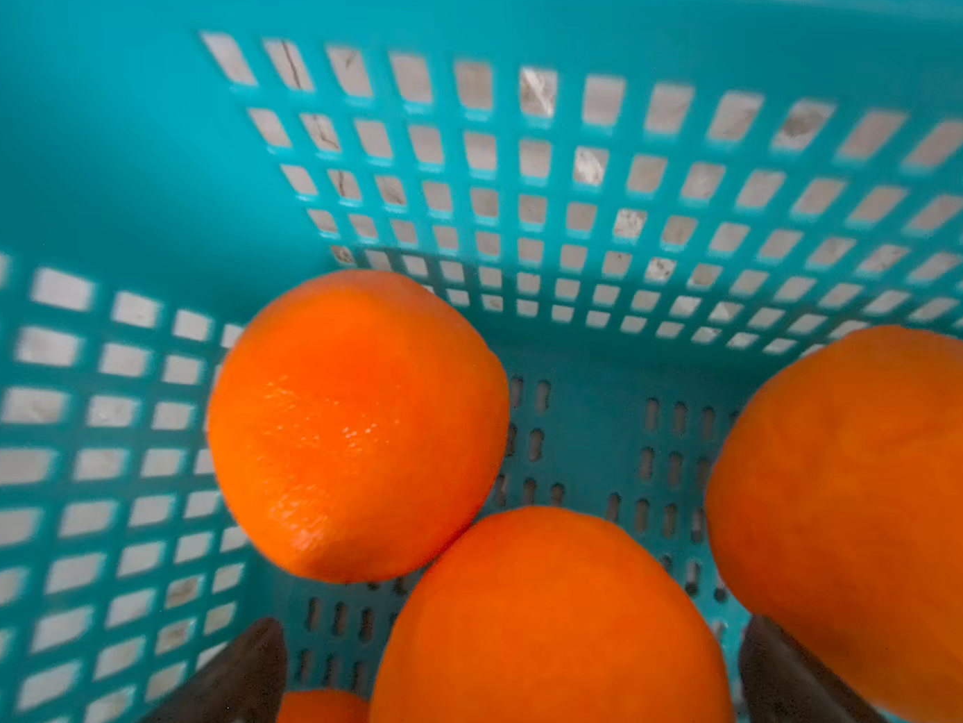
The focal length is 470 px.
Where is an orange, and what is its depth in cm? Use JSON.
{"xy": [359, 405], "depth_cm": 9.5}
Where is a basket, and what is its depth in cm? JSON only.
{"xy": [696, 165], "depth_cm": 8.5}
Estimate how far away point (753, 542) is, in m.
0.109
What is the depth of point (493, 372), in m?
0.118
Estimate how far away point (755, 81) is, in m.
0.068
